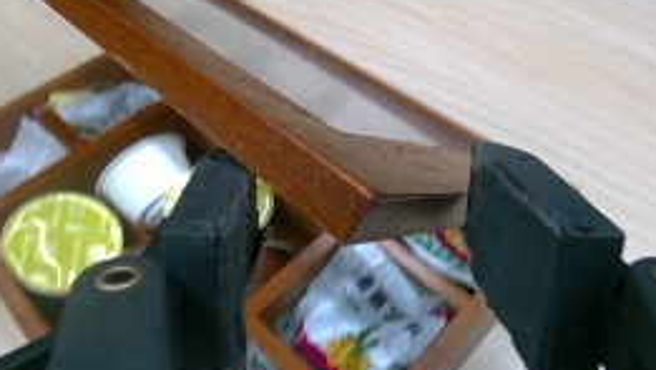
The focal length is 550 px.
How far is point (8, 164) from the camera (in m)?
0.295
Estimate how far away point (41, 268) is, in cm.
24.5
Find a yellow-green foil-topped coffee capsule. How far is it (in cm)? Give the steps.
Position in the image: (64, 235)
Opposite edges: (14, 272), (104, 204)
Size in pixels = √((104 − 14)² + (272 − 204)²) = 113 px
True size ≈ 5.0 cm
Distance from the camera = focal length × true size / size in pixels = 550 × 5.0 / 113 = 24.3 cm
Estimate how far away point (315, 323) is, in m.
0.216
